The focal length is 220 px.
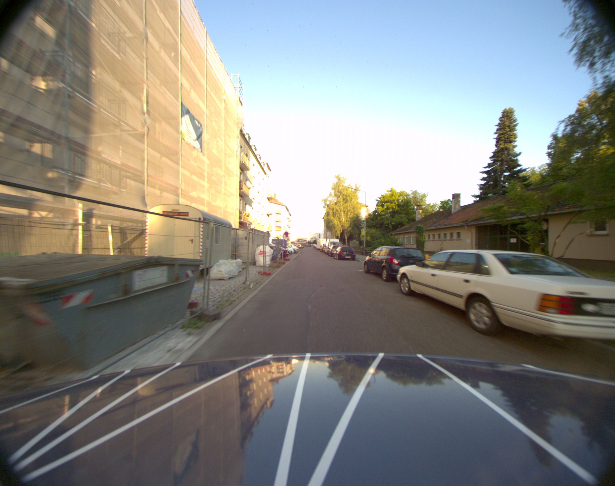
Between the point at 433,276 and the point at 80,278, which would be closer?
the point at 80,278

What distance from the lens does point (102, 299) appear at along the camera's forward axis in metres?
2.75

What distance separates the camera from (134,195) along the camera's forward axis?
10.6 metres

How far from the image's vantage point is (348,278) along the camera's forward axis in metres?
10.1

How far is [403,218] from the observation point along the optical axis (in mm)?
41932

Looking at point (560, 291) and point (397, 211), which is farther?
point (397, 211)

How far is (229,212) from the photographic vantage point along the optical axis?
19.5 m

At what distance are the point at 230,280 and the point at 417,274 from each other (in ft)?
23.5

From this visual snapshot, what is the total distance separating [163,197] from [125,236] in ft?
11.8

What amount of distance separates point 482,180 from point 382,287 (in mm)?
37687

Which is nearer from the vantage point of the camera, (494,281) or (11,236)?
(494,281)

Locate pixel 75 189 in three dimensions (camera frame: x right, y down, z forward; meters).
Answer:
(-8.34, -2.00, 7.73)

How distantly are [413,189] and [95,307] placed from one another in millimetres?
68842

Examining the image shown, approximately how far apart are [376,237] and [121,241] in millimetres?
33454

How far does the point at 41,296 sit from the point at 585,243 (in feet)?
66.2

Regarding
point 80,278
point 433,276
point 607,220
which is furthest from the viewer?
point 607,220

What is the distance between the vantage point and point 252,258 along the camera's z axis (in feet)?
48.8

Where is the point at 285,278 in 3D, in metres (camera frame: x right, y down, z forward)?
(-1.10, 1.60, 10.34)

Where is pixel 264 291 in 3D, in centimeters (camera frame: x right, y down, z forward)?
(-157, 164, 772)

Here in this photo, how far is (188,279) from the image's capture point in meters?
4.53

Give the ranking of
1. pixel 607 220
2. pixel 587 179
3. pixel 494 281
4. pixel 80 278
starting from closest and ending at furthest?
1. pixel 80 278
2. pixel 494 281
3. pixel 587 179
4. pixel 607 220

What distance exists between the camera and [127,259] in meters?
10.3

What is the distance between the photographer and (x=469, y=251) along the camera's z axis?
20.2 metres
